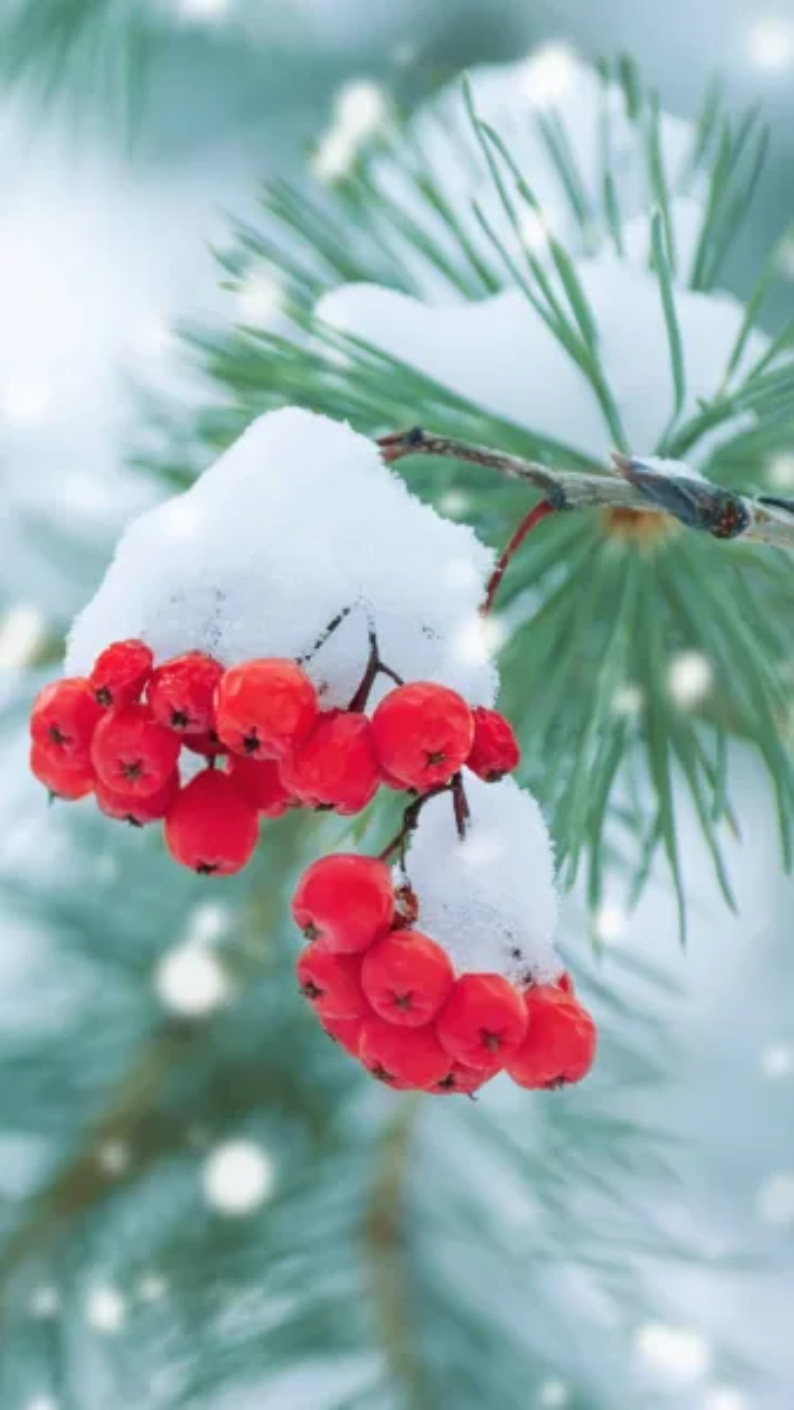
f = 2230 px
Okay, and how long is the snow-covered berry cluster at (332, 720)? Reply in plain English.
End to end, the snow-covered berry cluster at (332, 720) spans about 6.0cm.
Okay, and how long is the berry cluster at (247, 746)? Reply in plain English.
End to end, the berry cluster at (247, 746) spans about 4.2cm.
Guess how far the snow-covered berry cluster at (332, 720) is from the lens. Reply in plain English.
The distance between the lens and the snow-covered berry cluster at (332, 720) is 19.1cm.
